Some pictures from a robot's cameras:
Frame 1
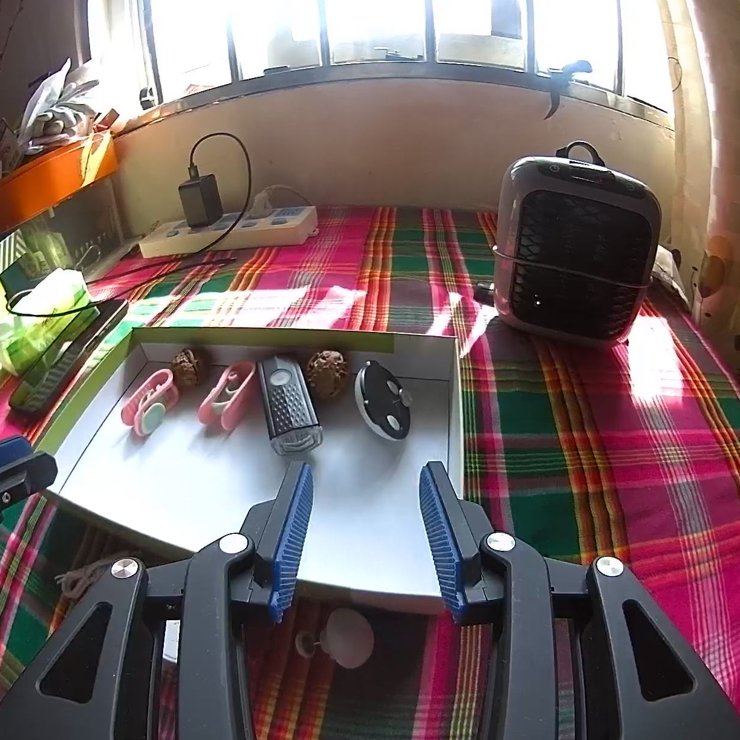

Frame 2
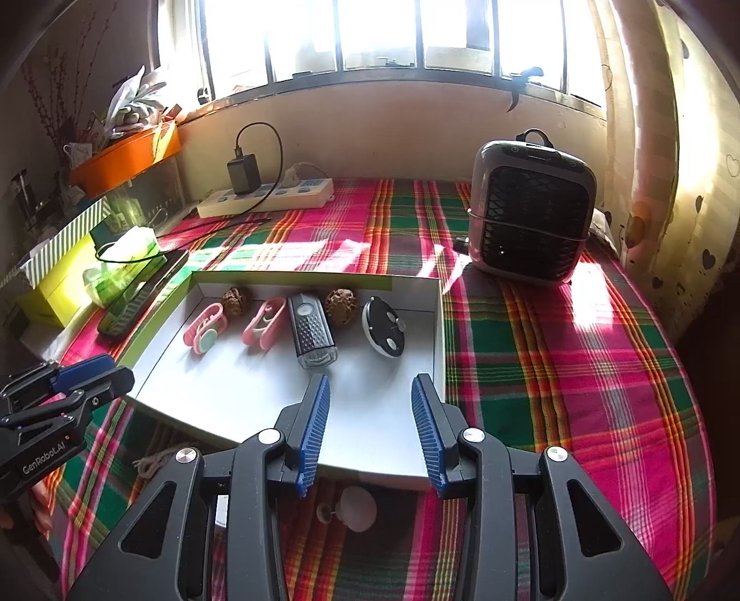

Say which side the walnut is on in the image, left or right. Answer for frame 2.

Left.

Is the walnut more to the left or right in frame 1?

Left.

